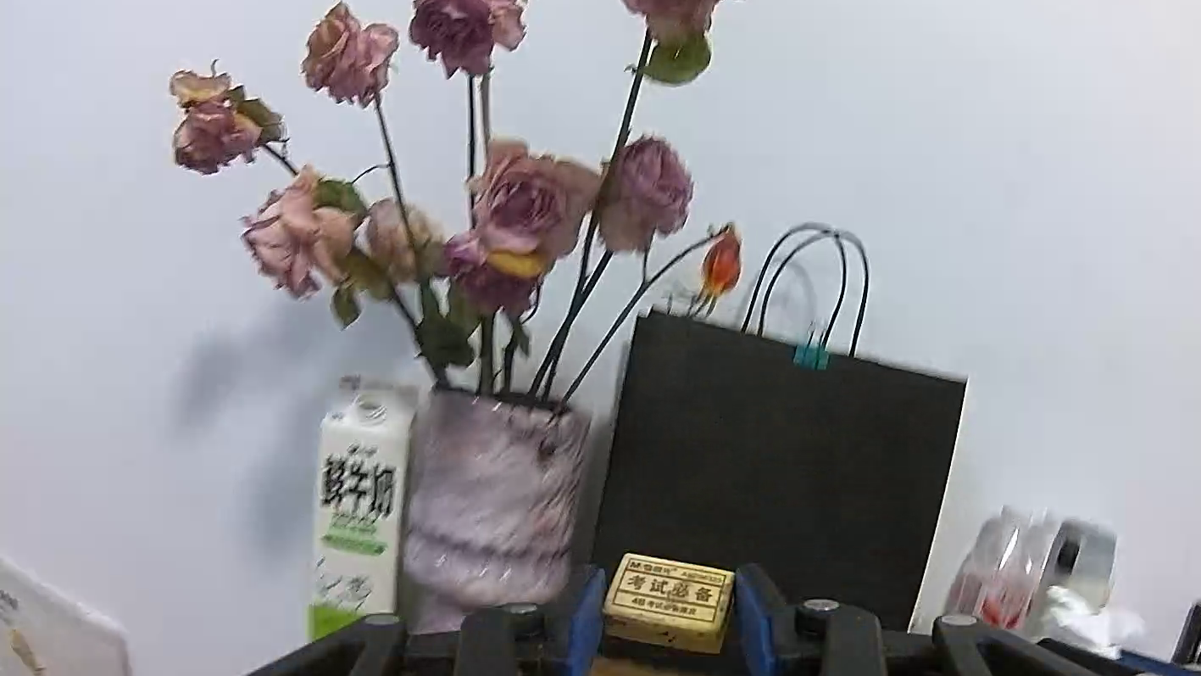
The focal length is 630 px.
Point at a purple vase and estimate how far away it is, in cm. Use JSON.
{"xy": [497, 470], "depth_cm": 42.4}
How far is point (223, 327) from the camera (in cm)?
52.5
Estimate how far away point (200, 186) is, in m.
0.508
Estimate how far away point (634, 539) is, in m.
0.455
